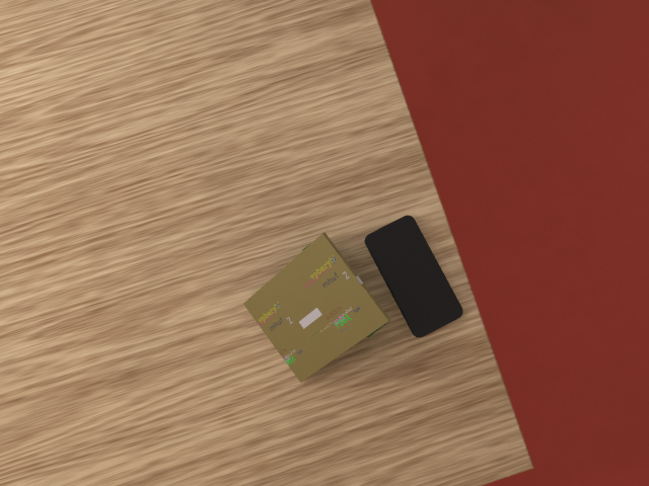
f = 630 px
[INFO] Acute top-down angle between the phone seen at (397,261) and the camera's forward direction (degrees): 27 deg
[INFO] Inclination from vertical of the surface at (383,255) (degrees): 90 deg
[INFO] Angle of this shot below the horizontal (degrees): 83 deg
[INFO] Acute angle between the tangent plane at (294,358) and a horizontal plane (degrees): 39 deg
